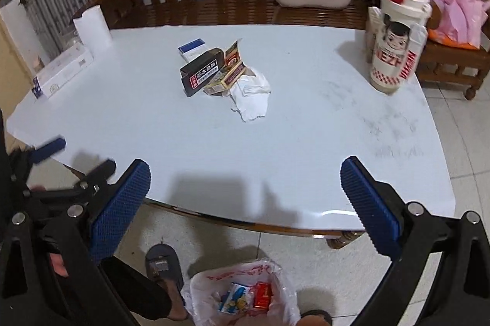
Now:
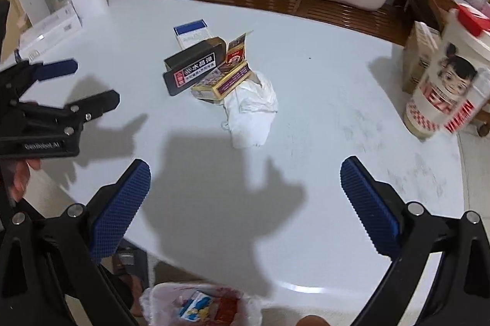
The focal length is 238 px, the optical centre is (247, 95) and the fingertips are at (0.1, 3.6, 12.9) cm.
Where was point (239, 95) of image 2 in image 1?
[241, 84]
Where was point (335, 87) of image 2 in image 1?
[312, 69]
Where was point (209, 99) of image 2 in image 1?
[219, 91]
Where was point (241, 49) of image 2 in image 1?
[236, 53]
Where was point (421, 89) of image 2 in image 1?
[375, 54]
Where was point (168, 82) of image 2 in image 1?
[185, 85]
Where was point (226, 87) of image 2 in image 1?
[230, 80]
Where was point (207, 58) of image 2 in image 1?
[211, 64]
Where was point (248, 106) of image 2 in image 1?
[249, 89]
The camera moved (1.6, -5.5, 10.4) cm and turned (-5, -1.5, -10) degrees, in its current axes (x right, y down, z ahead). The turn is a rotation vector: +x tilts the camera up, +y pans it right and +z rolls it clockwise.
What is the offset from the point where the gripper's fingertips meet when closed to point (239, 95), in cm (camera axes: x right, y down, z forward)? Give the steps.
Match in image 1: (241, 84)
Lens distortion: small
Without the rotation = (241, 84) rotated by (5, 1.5, 10) degrees = (251, 63)
Disparity in y = 63 - 95 = -32 px
Pixels from centre = 63 - 95 = -32 px
Depth = (focal length × move down - pixels from centre × move ahead) / disparity = (238 × (-5.5) - (-32) × 10.4) / (-32) = (-1309 - (-332.8)) / (-32) = -976.2 / (-32) = 30.5 cm
Right of the camera = (x - centre x) × depth / focal length = (239 - 247) × 30.5 / 238 = -1.0 cm
Down from the camera = (y - centre y) × depth / focal length = (95 - 95) × 30.5 / 238 = 0.0 cm
From the fingertips = (right, down, depth) - fingertips = (-1.0, 0.0, 30.5) - (0.1, 3.6, 12.9) = (-1.1, -3.6, 17.6) cm
If I closed now, would that point be between the fingertips? no
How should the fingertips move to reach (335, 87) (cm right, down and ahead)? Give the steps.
Match in image 1: (312, 69)
Lens distortion: small
Without the rotation = (312, 69) rotated by (5, 1.5, 10) degrees = (325, 60)
Disparity in y = 60 - 87 = -27 px
Pixels from centre = 60 - 95 = -35 px
Depth = (focal length × move down - pixels from centre × move ahead) / disparity = (238 × (-5.5) - (-35) × 10.4) / (-27) = (-1309 - (-364)) / (-27) = -945 / (-27) = 35.0 cm
Right of the camera ≈ 13.6 cm
Down from the camera ≈ -1.1 cm
From the fingertips = (right, down, depth) - fingertips = (13.6, -1.1, 35.0) - (0.1, 3.6, 12.9) = (13.5, -4.7, 22.1) cm
If I closed now, would that point be between the fingertips? no
